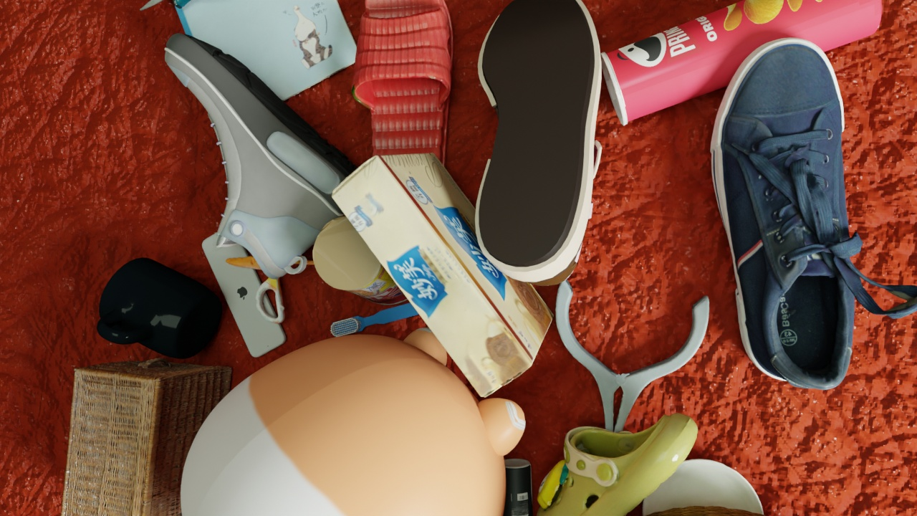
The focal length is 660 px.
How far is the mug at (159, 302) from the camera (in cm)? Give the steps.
Edge pixels: (102, 293), (220, 322)
True span parallel to the image plane ≈ 12.8 cm
Apparent span = √((220 - 102)² + (322 - 293)²) = 122 px
Depth = focal length · true span / apparent span = 660 · 12.8 / 122 = 69.2 cm
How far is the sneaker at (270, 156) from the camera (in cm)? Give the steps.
Edge pixels: (165, 54), (341, 215)
True span parallel to the image plane ≈ 24.8 cm
Apparent span = √((341 - 165)² + (215 - 54)²) = 239 px
Depth = focal length · true span / apparent span = 660 · 24.8 / 239 = 68.5 cm
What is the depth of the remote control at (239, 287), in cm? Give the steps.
Edge pixels: (216, 232), (270, 351)
True span parallel to the image plane ≈ 14.5 cm
Apparent span = √((270 - 216)² + (351 - 232)²) = 131 px
Depth = focal length · true span / apparent span = 660 · 14.5 / 131 = 73.1 cm
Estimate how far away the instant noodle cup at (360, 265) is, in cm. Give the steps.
Edge pixels: (329, 221), (391, 304)
True span parallel to the image plane ≈ 10.1 cm
Apparent span = √((391 - 329)² + (304 - 221)²) = 104 px
Depth = focal length · true span / apparent span = 660 · 10.1 / 104 = 64.1 cm
